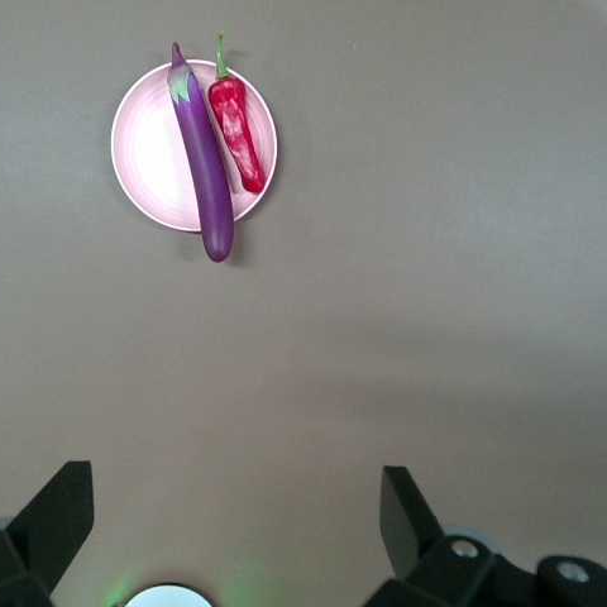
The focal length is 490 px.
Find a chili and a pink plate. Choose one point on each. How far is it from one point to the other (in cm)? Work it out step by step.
Chili: pixel (238, 128), depth: about 56.3 cm
Pink plate: pixel (144, 147), depth: about 60.1 cm
Gap in the image plane: about 11.8 cm
Depth gap = 60.1 - 56.3 = 3.8 cm
Straight-line distance = sqrt(gap in the image plane^2 + depth gap^2) = sqrt(11.8^2 + 3.8^2) = 12.4 cm
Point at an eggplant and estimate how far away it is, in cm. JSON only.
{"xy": [204, 151], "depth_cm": 55.3}
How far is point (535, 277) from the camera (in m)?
0.644
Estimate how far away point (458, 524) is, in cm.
69.7
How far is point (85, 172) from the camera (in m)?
0.611
